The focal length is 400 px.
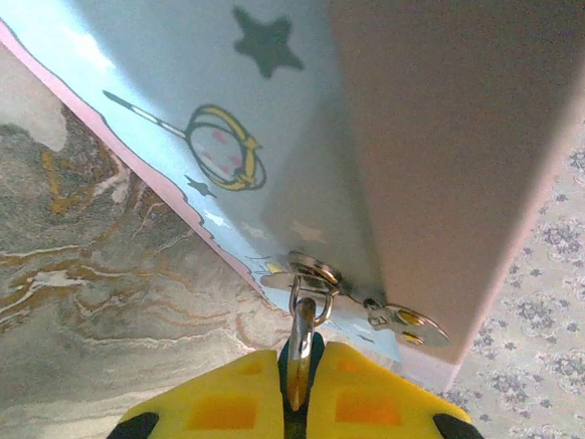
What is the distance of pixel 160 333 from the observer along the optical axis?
0.11 meters

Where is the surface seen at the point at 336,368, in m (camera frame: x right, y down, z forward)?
(0.009, 0.030, 0.079)

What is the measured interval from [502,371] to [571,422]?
0.301 feet

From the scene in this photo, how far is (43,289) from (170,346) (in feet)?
0.16

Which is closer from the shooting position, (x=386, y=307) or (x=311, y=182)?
(x=311, y=182)

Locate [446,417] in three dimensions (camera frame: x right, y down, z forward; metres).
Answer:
(0.024, 0.031, 0.061)

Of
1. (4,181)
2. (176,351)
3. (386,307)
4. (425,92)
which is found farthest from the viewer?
(176,351)

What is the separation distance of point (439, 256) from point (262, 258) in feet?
0.18

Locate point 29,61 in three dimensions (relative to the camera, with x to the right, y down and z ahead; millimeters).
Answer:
(-42, -25, 61)

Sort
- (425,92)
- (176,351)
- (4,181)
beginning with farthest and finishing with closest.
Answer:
1. (176,351)
2. (4,181)
3. (425,92)

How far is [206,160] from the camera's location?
2.93 inches

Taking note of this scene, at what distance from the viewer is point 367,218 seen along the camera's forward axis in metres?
0.07

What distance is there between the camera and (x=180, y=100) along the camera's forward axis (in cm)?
6.1

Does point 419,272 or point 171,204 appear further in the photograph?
point 171,204

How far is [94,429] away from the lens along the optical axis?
0.10 metres

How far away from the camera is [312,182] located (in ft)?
0.22

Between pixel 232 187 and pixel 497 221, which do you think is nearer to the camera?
pixel 497 221

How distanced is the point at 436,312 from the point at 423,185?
44mm

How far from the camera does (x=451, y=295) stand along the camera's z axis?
7.7 centimetres

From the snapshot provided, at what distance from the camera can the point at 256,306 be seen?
16.0 cm

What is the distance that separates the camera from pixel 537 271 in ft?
1.91

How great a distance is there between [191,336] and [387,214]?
8.8 cm
